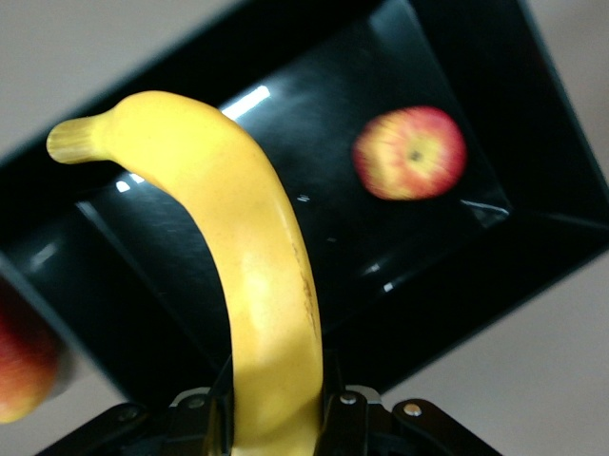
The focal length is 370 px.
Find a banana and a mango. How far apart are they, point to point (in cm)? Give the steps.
Banana: at (258, 275), depth ≈ 11.9 cm
Mango: at (19, 361), depth ≈ 26.9 cm
Gap in the image plane ≈ 21.2 cm
Depth gap = 26.9 - 11.9 = 15.0 cm
Distance = √(gap in the image plane² + depth gap²) = √(21.2² + 15.0²) = 26.0 cm
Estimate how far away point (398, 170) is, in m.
0.248
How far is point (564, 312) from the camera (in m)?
0.356
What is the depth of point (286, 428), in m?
0.119
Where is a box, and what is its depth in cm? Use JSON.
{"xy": [514, 95], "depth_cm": 25.1}
